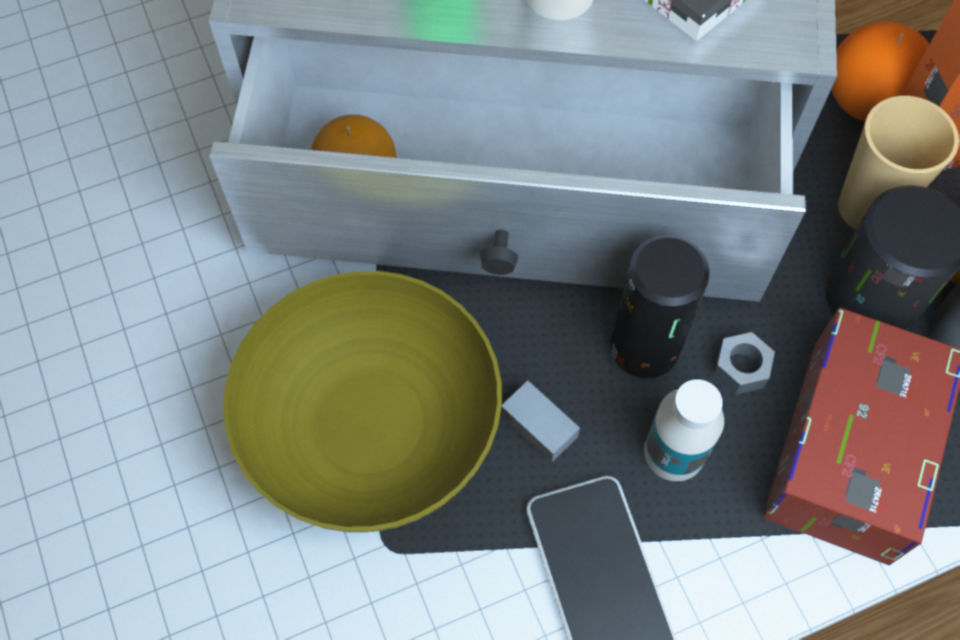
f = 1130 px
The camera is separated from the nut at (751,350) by eighty-five centimetres.
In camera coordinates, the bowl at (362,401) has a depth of eighty-four centimetres.
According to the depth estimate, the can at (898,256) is seventy-seven centimetres from the camera.
